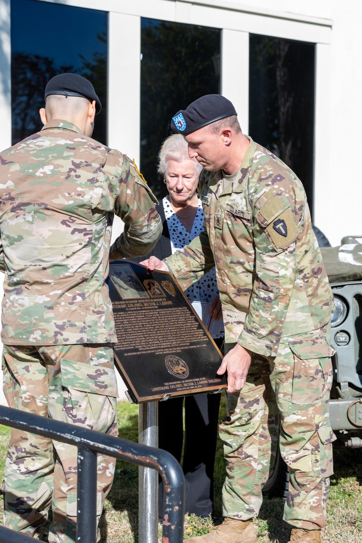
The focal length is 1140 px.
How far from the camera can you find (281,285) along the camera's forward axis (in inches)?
208

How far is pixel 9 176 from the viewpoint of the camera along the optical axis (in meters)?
4.67

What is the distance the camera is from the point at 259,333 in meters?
5.39

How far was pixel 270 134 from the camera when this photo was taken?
44.9 ft

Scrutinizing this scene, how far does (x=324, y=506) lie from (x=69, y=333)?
1806mm

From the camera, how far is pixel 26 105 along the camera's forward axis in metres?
11.2

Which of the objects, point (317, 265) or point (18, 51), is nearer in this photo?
point (317, 265)

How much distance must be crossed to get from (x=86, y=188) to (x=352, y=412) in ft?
8.35

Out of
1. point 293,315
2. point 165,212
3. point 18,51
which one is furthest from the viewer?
point 18,51

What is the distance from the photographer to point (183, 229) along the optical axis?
7.20 m

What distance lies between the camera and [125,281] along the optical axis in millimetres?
5750

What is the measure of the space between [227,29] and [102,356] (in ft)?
27.8

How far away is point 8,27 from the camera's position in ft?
35.5

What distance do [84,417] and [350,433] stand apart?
2787 mm

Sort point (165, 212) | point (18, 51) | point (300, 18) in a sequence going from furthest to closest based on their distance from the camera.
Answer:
point (300, 18) → point (18, 51) → point (165, 212)

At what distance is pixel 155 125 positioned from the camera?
12.5 meters

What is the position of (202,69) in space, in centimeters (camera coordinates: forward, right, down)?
(1281, 24, -227)

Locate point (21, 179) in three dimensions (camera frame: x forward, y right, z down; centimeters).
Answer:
(464, -65, -38)

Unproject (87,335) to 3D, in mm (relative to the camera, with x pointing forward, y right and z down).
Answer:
(4754, -391, 265)

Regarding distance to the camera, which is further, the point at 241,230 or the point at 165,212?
the point at 165,212

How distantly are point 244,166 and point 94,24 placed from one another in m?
6.56

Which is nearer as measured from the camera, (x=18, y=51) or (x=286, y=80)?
(x=18, y=51)

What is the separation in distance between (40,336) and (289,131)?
955 centimetres
